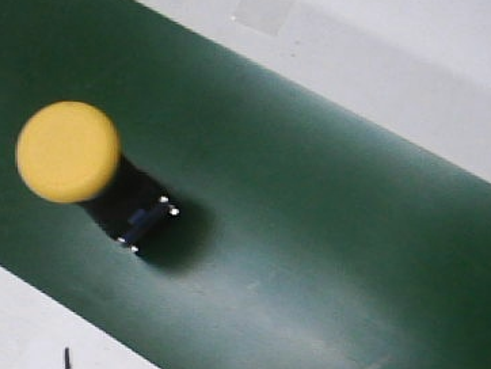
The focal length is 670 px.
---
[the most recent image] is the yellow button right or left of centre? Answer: Left.
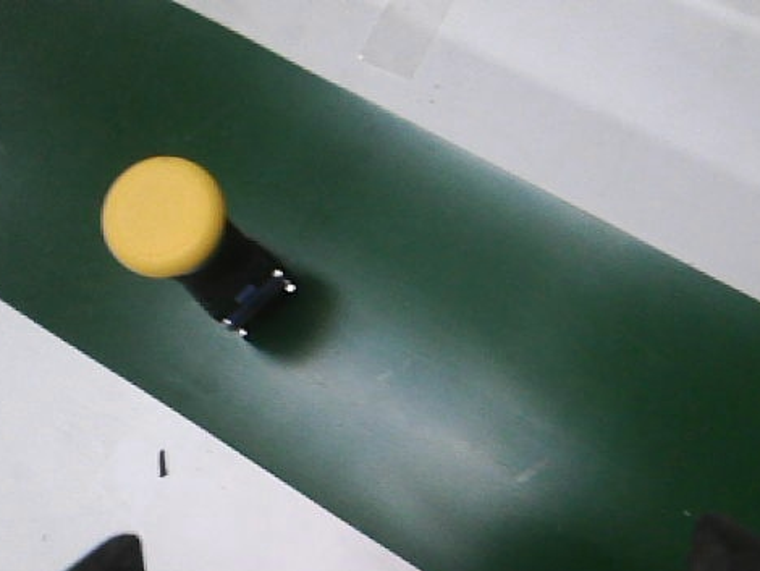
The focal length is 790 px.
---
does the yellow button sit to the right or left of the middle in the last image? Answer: Left.
